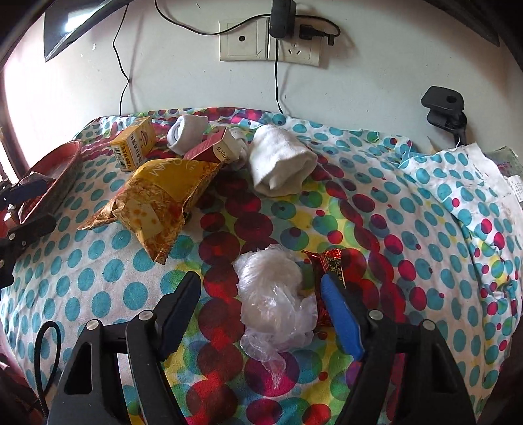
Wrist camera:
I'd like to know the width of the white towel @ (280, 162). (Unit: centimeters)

About 6.5 cm

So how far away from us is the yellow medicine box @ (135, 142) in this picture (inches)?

About 9.0 in

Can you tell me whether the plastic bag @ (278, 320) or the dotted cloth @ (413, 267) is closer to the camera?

The plastic bag

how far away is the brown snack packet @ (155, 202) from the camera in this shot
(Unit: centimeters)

About 14.4 cm

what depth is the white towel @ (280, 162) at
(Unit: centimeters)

About 17.2 cm

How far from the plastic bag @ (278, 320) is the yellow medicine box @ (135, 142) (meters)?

About 0.282 m

